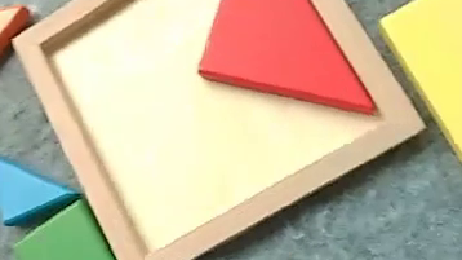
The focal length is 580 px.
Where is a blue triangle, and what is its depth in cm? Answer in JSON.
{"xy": [21, 190], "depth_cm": 24.0}
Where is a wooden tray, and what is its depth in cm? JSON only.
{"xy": [78, 158], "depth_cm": 23.4}
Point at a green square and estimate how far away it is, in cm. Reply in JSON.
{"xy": [65, 256], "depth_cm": 23.1}
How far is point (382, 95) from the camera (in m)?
0.208
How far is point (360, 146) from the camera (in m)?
0.208
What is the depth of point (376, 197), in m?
0.214
